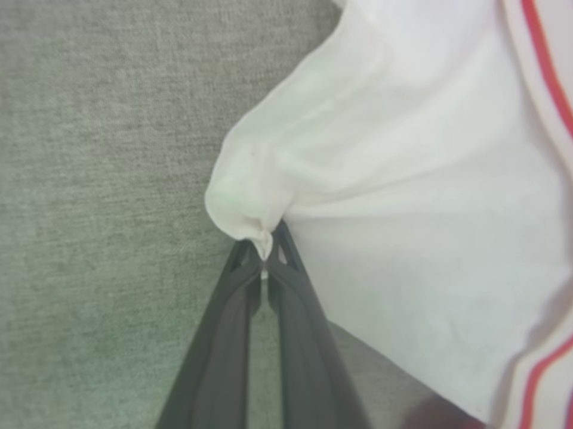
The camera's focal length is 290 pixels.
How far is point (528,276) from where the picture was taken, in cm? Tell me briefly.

It's roughly 11.7 centimetres from the lens.

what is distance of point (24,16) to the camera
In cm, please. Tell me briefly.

Roughly 7.6 centimetres from the viewpoint.

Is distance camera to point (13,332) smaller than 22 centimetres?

yes

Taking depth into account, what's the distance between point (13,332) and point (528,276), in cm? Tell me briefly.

~18.9 centimetres

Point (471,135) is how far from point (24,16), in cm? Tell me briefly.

About 15.0 centimetres, straight-line.

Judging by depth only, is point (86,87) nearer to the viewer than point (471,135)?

yes

